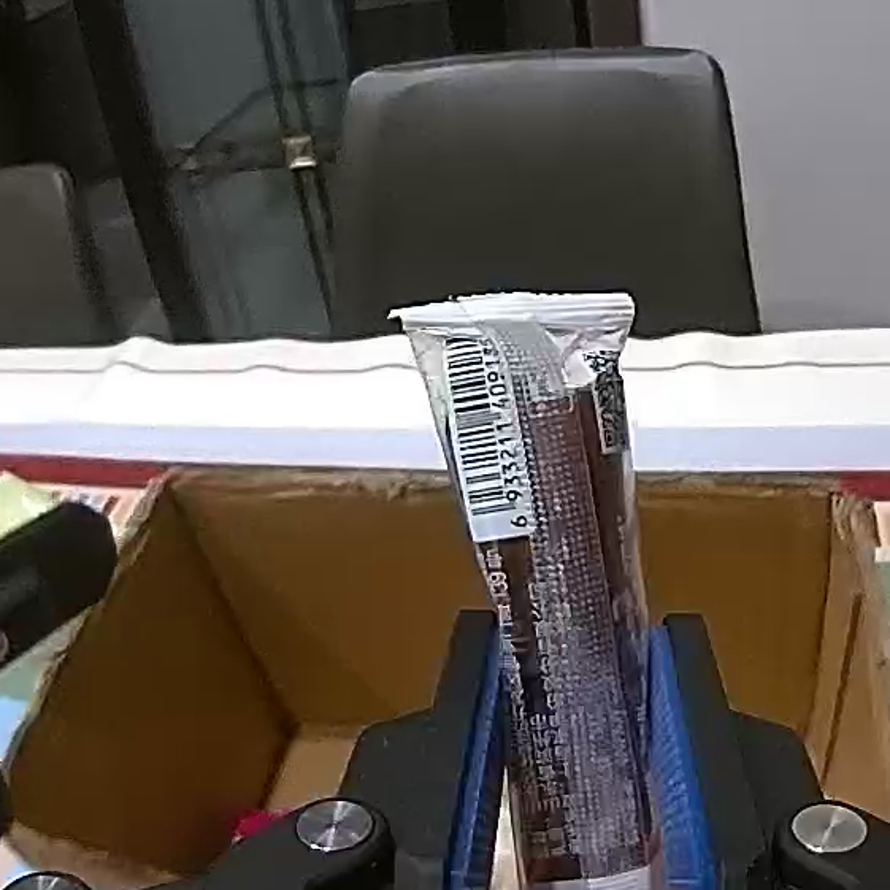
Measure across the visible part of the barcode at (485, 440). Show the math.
Real size: about 2.3 cm
Endpoints: (464, 333), (505, 537)
Size in pixels = sqrt((505 - 464)^2 + (537 - 333)^2) = 208 px
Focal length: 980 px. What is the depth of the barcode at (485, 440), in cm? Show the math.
Distance from the camera = focal length * real size / size in pixels = 980 * 2.3 / 208 = 10.8 cm
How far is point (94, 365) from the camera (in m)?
0.692
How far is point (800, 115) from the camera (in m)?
1.278
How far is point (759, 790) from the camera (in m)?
0.084
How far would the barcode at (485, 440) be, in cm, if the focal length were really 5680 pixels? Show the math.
Distance from the camera = focal length * real size / size in pixels = 5680 * 2.3 / 208 = 62.8 cm
